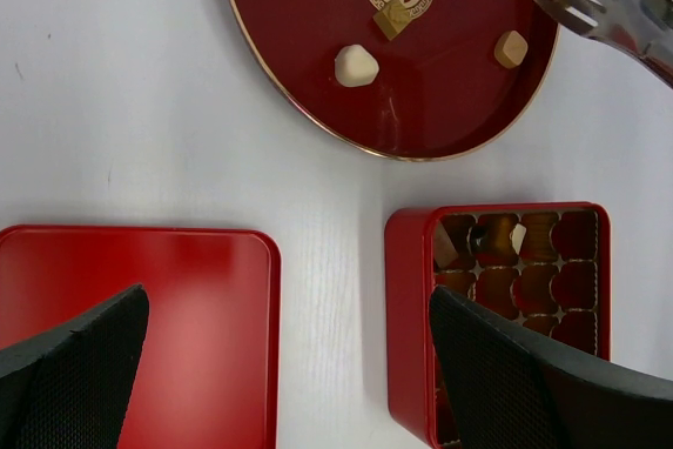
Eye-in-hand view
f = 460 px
- Estimate the left/right move needed to align the gripper with the red lid seen at (199, 430).
- left by 0.067m
- quick check: the red box seen at (551, 287) left or right of the tool tip
- right
- Depth estimate for the red box seen at (551, 287), please.
- roughly 0.382m
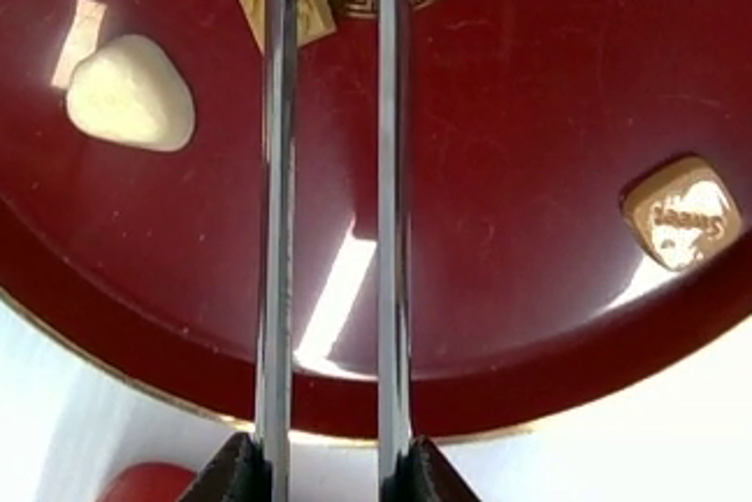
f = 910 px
- Estimate the left/right move needed to align the gripper with the glossy red plate seen at (627, 15).
- right by 0.074m
- Depth estimate for the glossy red plate seen at (627, 15), please.
- roughly 0.235m
